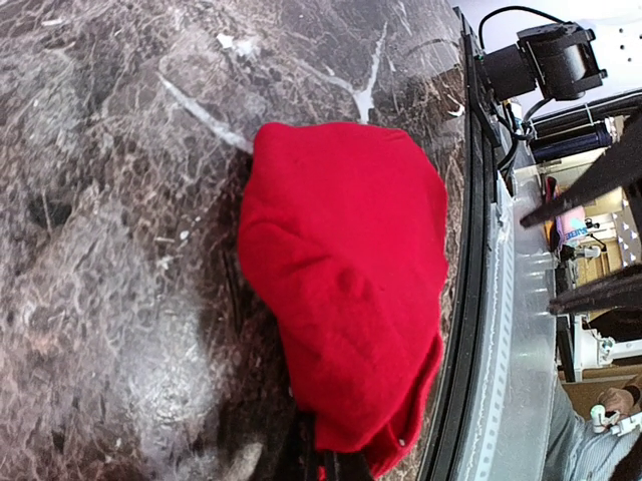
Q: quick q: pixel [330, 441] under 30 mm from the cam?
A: No.
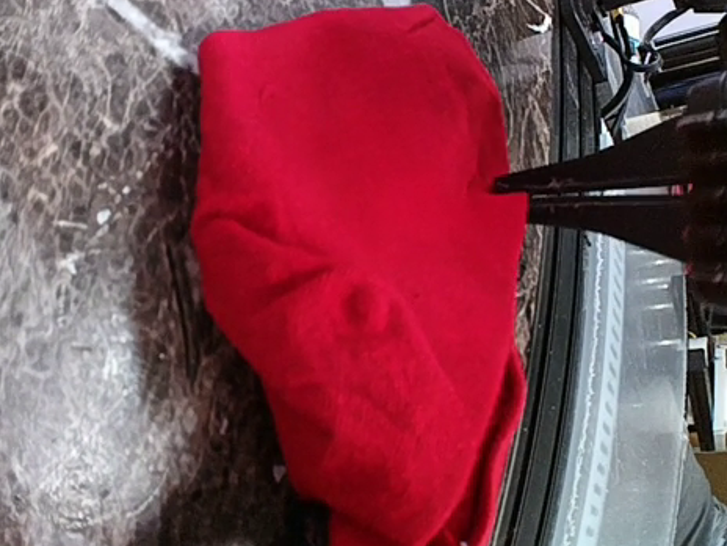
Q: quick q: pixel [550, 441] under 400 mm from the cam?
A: Yes.
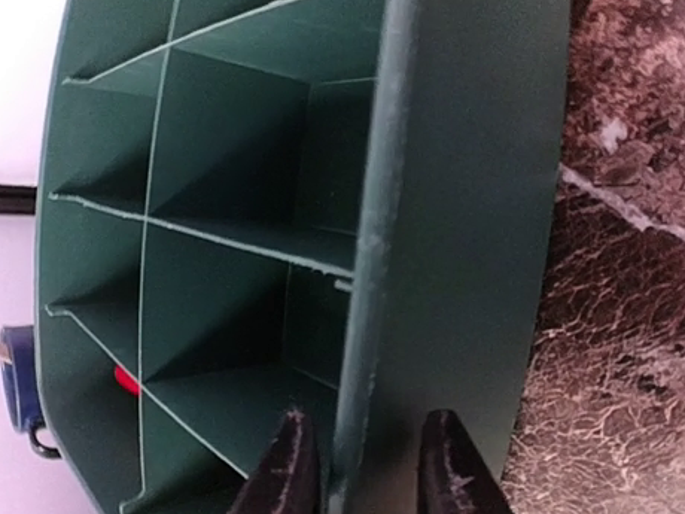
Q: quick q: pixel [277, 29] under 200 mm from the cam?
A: Yes.
